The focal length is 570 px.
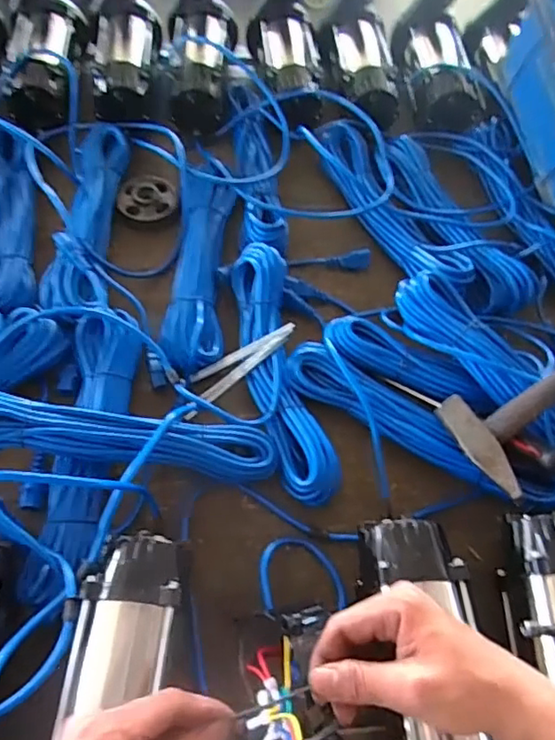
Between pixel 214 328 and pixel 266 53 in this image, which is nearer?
pixel 214 328

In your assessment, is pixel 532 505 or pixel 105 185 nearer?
pixel 532 505

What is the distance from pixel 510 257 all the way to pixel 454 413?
0.280 m

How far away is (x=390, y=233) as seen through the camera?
824 mm

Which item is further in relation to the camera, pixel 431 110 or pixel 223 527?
pixel 431 110

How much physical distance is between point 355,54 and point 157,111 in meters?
0.359

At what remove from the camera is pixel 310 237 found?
34.50 inches

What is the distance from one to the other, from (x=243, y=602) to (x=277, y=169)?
1.946 ft

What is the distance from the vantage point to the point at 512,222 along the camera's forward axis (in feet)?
2.791

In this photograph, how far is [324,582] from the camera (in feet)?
1.967

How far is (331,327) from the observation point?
713mm

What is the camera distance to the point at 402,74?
3.445 feet

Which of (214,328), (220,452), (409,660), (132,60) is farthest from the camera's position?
(132,60)

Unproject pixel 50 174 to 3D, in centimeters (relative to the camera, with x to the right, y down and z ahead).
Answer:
(-32.5, -27.9, 81.0)

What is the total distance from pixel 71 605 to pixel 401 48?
1.050 meters

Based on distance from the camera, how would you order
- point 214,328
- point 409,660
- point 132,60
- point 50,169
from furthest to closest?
point 132,60
point 50,169
point 214,328
point 409,660

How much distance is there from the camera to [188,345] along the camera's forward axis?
690 millimetres

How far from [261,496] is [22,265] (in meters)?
0.436

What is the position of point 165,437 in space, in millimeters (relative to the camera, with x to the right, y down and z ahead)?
(-117, 71, 594)

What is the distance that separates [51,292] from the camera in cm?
70.8

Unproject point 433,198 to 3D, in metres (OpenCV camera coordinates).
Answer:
(0.240, -0.264, 0.873)

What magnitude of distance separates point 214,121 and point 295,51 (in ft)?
0.675

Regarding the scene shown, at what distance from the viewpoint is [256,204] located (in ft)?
2.697
